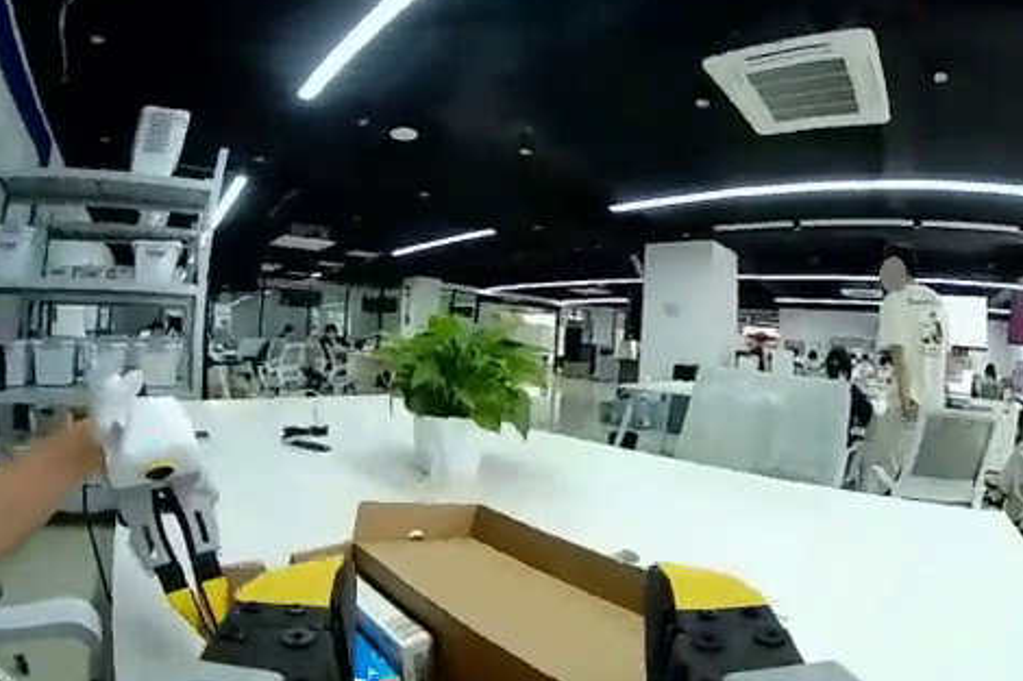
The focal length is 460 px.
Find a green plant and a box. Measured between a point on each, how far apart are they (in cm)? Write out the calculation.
Green plant: at (455, 368), depth ≈ 87.7 cm
Box: at (471, 568), depth ≈ 38.4 cm
Offset in the image plane ≈ 17.7 cm
Depth offset = 87.7 - 38.4 = 49.3 cm
Distance = √(offset in the image plane² + depth offset²) = √(17.7² + 49.3²) = 52.4 cm
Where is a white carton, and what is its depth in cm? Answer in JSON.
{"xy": [397, 636], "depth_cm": 28.0}
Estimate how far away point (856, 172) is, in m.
2.526
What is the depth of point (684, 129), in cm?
275.7
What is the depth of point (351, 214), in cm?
503.4
